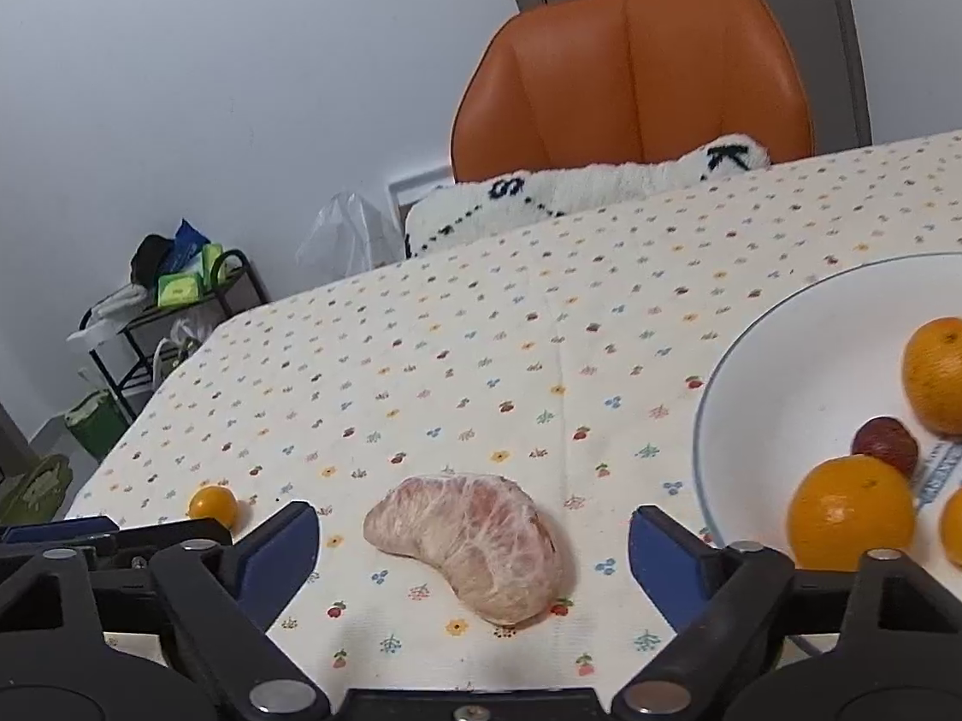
What's the depth of the orange chair in this frame (mm)? A rough figure will do. Number only. Answer: 741
What is the distance between the counter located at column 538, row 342 and the peeled pomelo wedge located at column 475, row 545, measured point to point (mm)? A rough figure will do. Number only. Answer: 154
Test: the peeled pomelo wedge width greater than 91 mm? Answer: no
Could you work out the distance between the orange chair located at column 633, row 69 and the white plate located at column 745, row 396 (mm)? A rough figure will do. Number only. Answer: 664
What's the depth to the counter (mm)? A rough figure will do. Number only. Answer: 349
